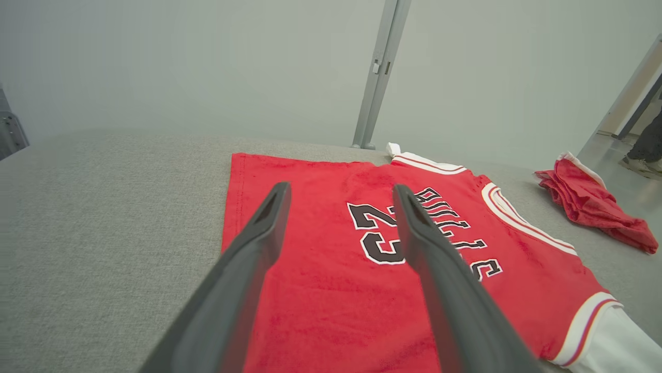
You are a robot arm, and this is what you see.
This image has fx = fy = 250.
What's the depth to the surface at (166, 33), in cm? Roughly 58 centimetres.
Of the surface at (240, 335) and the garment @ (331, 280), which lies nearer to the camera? The surface at (240, 335) is closer.
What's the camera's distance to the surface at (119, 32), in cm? Around 56 centimetres.
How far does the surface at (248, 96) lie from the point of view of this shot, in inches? I'd say 27 inches.
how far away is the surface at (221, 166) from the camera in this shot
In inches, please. The depth is 13 inches.
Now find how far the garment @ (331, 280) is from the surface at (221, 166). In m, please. About 0.22 metres apart.
